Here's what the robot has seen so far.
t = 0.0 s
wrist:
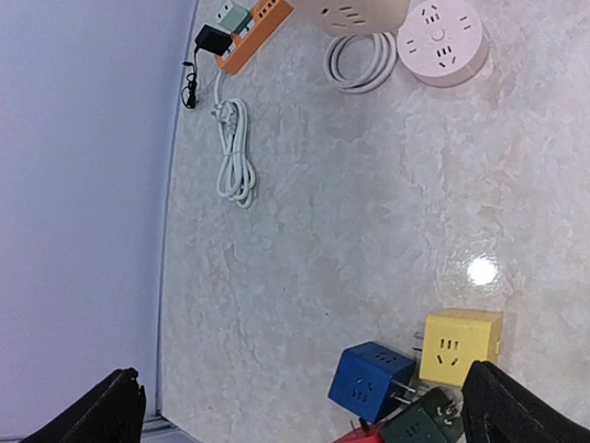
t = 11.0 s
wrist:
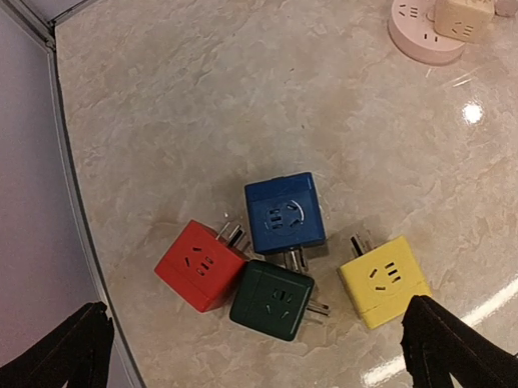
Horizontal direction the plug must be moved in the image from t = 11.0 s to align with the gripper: right.
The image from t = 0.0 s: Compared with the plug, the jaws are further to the left in the image.
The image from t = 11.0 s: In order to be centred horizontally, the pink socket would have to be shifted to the left.
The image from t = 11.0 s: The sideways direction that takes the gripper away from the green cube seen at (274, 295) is left.
